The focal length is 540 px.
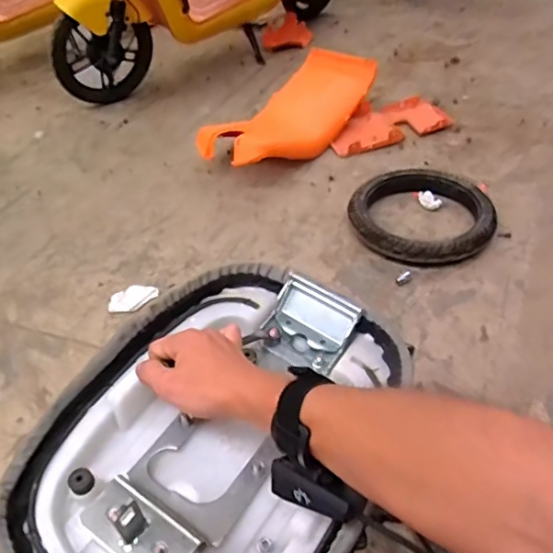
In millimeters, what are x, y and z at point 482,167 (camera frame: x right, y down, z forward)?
(606, -320, 1582)

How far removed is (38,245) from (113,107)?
806 millimetres

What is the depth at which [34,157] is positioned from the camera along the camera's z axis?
5.834 ft

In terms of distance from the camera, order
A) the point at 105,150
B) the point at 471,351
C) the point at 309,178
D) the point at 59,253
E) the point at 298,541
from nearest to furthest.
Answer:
the point at 298,541, the point at 471,351, the point at 59,253, the point at 309,178, the point at 105,150

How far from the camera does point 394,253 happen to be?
128.2 cm

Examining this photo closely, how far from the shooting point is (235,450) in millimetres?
483

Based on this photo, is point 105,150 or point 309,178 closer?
point 309,178

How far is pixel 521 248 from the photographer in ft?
4.397

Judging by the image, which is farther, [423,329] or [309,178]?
[309,178]

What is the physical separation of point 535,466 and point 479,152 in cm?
154.3

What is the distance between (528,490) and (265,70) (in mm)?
2159

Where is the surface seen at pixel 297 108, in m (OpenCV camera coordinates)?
(0.062, -0.500, 1.607)

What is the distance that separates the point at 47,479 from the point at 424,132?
162.6cm

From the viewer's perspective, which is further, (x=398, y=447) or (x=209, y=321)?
(x=209, y=321)

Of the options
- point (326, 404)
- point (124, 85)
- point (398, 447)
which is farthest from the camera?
point (124, 85)

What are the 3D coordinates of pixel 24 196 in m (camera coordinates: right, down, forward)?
(-0.759, -0.242, 1.621)

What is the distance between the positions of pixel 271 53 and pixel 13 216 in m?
1.275

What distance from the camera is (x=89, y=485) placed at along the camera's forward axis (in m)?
0.445

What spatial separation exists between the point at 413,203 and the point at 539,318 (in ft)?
1.503

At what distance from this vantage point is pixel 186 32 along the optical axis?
1.981 metres

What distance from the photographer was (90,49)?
1954mm

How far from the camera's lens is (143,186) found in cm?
162.3

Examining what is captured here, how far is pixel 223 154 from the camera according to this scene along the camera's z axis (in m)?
1.657
